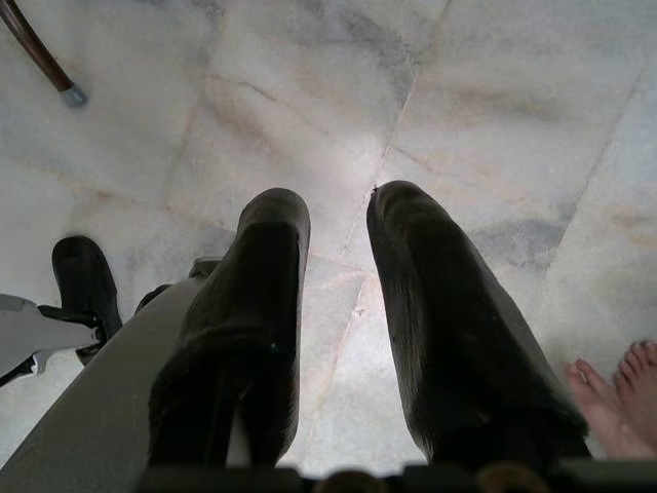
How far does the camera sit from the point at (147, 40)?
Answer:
roughly 58.3 centimetres
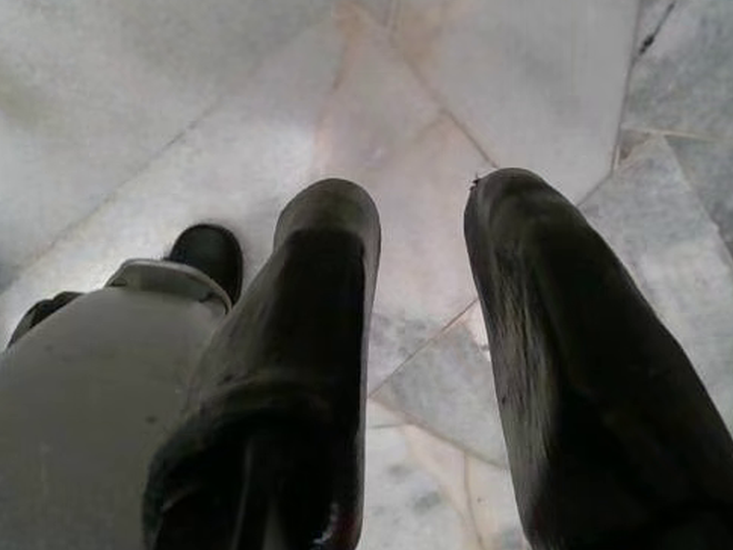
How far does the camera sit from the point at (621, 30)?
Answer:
roughly 59.5 centimetres
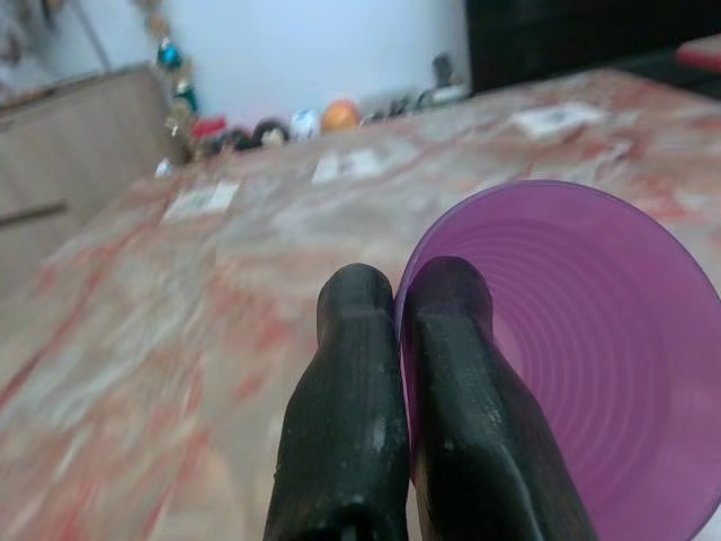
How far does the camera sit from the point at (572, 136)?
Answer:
roughly 57.0 centimetres
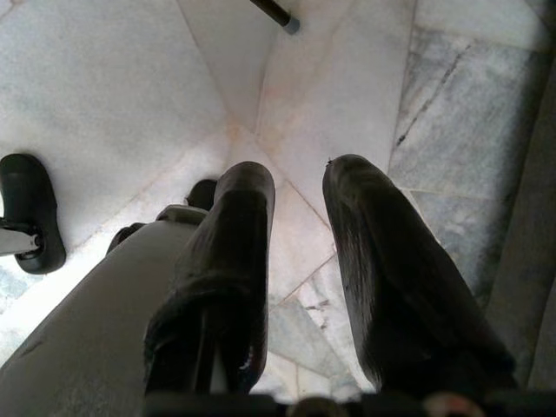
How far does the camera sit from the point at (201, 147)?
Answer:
roughly 58.4 centimetres
